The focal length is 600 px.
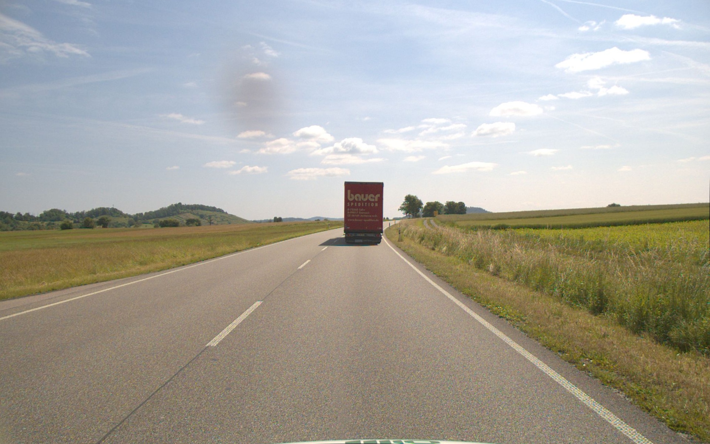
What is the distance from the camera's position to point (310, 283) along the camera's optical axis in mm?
14491

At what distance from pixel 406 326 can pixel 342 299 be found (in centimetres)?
307

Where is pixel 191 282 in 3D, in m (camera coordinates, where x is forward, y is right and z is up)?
(15.08, -4.27, -1.53)

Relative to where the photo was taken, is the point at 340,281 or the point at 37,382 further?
the point at 340,281

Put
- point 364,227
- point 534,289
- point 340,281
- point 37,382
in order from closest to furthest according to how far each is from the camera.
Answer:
point 37,382 → point 534,289 → point 340,281 → point 364,227

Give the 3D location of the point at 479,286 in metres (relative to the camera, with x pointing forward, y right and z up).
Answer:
(13.73, 2.73, -1.48)

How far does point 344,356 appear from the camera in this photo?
678 centimetres

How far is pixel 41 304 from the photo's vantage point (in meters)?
11.3

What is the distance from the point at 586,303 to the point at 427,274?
21.6 ft

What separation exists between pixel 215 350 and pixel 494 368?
318cm

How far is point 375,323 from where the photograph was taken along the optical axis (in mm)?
8962

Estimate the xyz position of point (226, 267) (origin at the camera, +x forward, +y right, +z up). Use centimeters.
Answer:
(2004, -450, -156)

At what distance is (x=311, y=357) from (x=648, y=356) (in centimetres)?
378

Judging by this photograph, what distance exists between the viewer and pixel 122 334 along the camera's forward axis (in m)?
8.04

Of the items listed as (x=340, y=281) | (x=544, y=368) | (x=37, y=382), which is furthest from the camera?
(x=340, y=281)

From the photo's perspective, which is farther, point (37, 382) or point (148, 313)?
point (148, 313)

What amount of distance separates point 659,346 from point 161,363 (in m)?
6.11

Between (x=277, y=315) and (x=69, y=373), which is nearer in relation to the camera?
(x=69, y=373)

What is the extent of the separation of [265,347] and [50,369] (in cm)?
229

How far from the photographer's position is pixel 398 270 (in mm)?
18899

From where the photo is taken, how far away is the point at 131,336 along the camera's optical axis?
781 centimetres

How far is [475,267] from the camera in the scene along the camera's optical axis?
65.1 feet

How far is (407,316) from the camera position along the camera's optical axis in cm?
964
